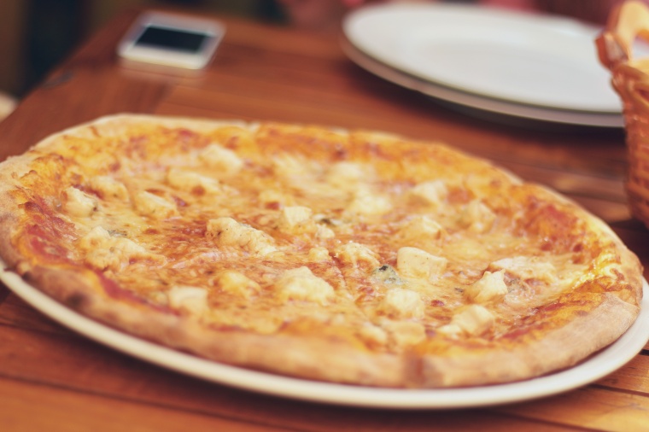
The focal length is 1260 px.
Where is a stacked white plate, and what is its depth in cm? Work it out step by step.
Position in the image: (487, 60)
Edges: (343, 26), (615, 93)
Size in the image = sqrt((615 - 343)^2 + (93 - 26)^2) = 280 px
Real size ≈ 29.2 cm
Distance from the camera = focal length * real size / size in the image = 1260 * 29.2 / 280 = 131.4 cm
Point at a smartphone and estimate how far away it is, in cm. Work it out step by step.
Position in the image: (172, 40)
Edges: (119, 42), (222, 38)
Size in the image = sqrt((222 - 119)^2 + (42 - 38)^2) = 103 px
Real size ≈ 10.4 cm
Distance from the camera = focal length * real size / size in the image = 1260 * 10.4 / 103 = 127.2 cm
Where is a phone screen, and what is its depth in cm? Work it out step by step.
Position in the image: (172, 39)
Edges: (137, 37), (204, 41)
Size in the image = sqrt((204 - 137)^2 + (41 - 37)^2) = 67 px
Real size ≈ 6.7 cm
Distance from the camera = focal length * real size / size in the image = 1260 * 6.7 / 67 = 126.0 cm
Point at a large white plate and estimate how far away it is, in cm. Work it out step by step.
Position in the image: (481, 102)
Edges: (342, 48), (619, 127)
Size in the image = sqrt((619 - 342)^2 + (127 - 48)^2) = 288 px
Real size ≈ 27.0 cm
Distance from the camera = focal length * real size / size in the image = 1260 * 27.0 / 288 = 118.1 cm
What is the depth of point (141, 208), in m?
0.92
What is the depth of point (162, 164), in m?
1.00
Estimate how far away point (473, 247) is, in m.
0.94
